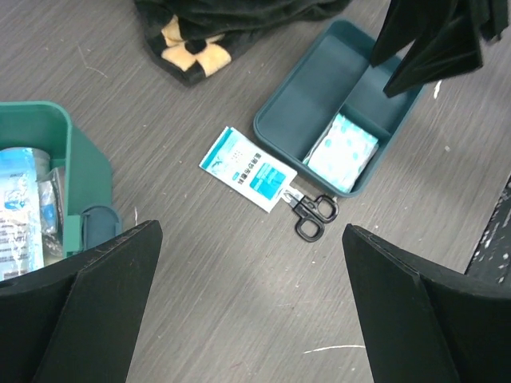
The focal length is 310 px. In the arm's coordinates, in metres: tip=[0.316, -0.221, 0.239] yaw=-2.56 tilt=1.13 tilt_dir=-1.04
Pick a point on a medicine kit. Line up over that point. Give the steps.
Medicine kit: at (57, 213)
Going straight down, the gripper lands at: (232, 253)
Gap right in the picture ≈ -0.171 m
Gap up in the picture ≈ 0.033 m
Picture right, in the arm's axes = (cos(yaw), sin(yaw)) = (cos(-2.56), sin(-2.56)) = (-0.836, -0.549)
Picture up, in the arm's axes = (-sin(yaw), cos(yaw)) = (0.549, -0.836)
Move = gap right * picture right + gap up * picture up = -0.171 * (-0.836, -0.549) + 0.033 * (0.549, -0.836) = (0.161, 0.066) m
Goal = tip + move = (0.316, -0.221) + (0.161, 0.066) = (0.477, -0.155) m
Length of the move = sqrt(0.161^2 + 0.066^2) = 0.174 m
Already lined up (within 0.02 m)? 0.174 >= 0.02, so no
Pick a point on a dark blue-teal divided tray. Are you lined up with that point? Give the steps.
Dark blue-teal divided tray: at (332, 81)
Going straight down, the gripper lands at: (232, 253)
Gap right in the picture ≈ 0.130 m
Gap up in the picture ≈ 0.233 m
Picture right, in the arm's axes = (cos(yaw), sin(yaw)) = (cos(-2.56), sin(-2.56)) = (-0.836, -0.549)
Picture up, in the arm's axes = (-sin(yaw), cos(yaw)) = (0.549, -0.836)
Move = gap right * picture right + gap up * picture up = 0.130 * (-0.836, -0.549) + 0.233 * (0.549, -0.836) = (0.019, -0.266) m
Goal = tip + move = (0.316, -0.221) + (0.019, -0.266) = (0.335, -0.487) m
Length of the move = sqrt(0.019^2 + (-0.266)^2) = 0.267 m
Lined up (within 0.02 m)? 0.267 >= 0.02, so no
